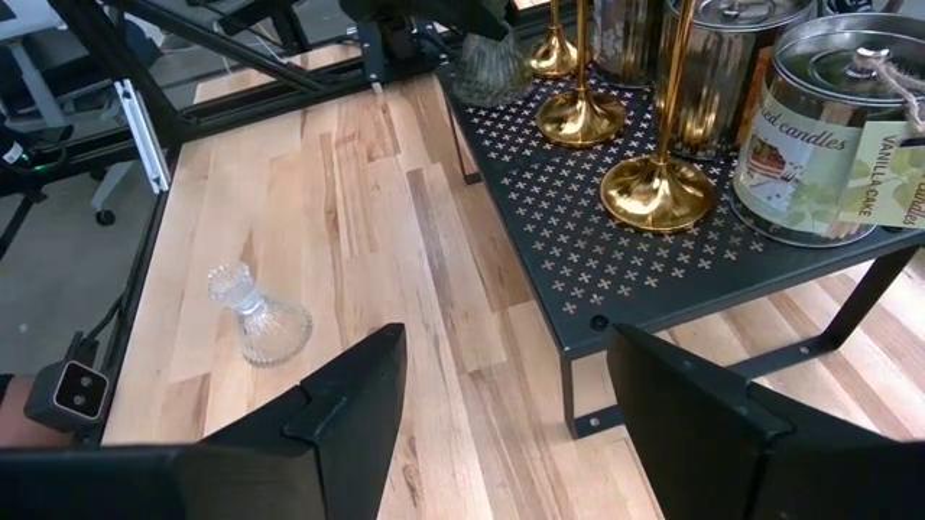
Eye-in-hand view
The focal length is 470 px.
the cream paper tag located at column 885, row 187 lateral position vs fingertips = Right: 17.0 centimetres
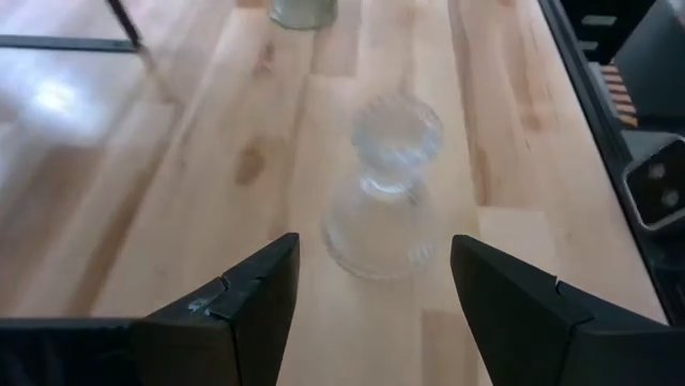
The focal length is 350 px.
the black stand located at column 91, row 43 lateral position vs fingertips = Left: 25.8 centimetres
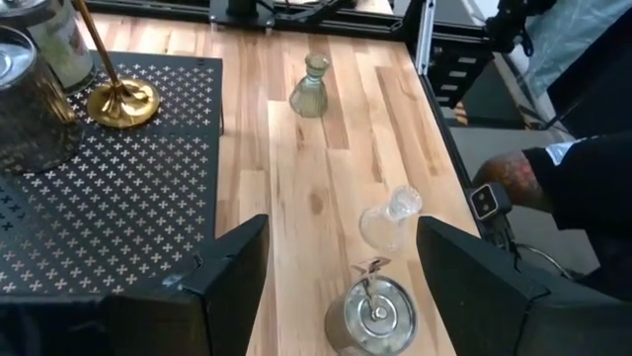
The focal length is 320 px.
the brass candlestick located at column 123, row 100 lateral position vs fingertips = Left: 20.5 centimetres
